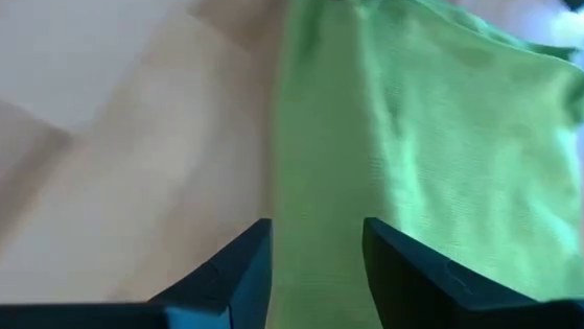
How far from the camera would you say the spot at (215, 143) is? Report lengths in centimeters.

14.9 cm

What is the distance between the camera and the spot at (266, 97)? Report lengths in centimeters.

16.3 cm

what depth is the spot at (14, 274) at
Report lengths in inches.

4.5 in

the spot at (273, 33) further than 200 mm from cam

no

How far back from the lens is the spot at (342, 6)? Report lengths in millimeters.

180 mm

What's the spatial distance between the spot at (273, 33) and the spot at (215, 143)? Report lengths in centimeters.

6.4 cm

